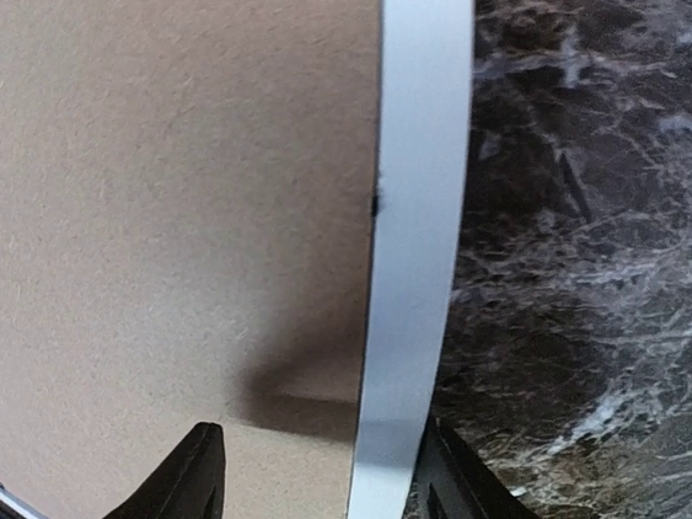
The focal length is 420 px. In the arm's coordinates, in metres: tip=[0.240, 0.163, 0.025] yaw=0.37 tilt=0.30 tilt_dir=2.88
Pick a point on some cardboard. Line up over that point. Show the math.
Cardboard: pixel (156, 111)
Going straight down, the gripper lands at: (331, 416)
Gap right in the picture ≈ -0.044 m
Gap up in the picture ≈ 0.078 m
Picture right, in the arm's axes = (cos(yaw), sin(yaw)) = (cos(0.37), sin(0.37)) = (0.932, 0.362)
Picture up, in the arm's axes = (-sin(yaw), cos(yaw)) = (-0.362, 0.932)
Move = gap right × picture right + gap up × picture up = -0.044 × (0.932, 0.362) + 0.078 × (-0.362, 0.932) = (-0.069, 0.057) m
Goal = tip + move = (0.240, 0.163) + (-0.069, 0.057) = (0.171, 0.220) m
Distance to move = √((-0.069)² + 0.057²) = 0.089 m
Lined up to begin with (within 0.02 m)? 0.089 ≥ 0.02, so no
